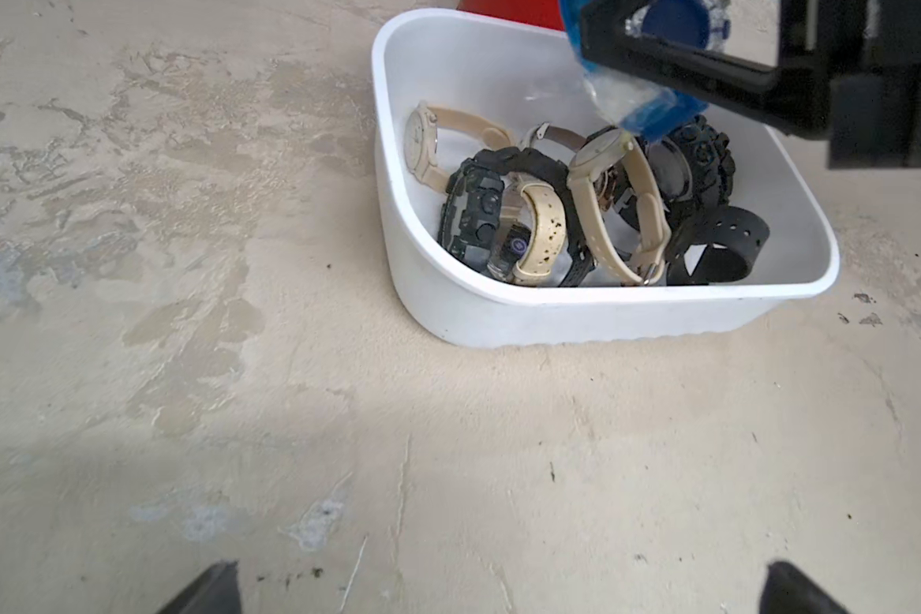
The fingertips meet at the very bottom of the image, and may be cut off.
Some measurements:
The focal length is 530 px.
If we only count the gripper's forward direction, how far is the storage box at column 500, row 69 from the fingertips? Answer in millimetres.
I'd say 250 millimetres.

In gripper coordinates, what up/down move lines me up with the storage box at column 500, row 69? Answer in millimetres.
You'd move 55 millimetres up.

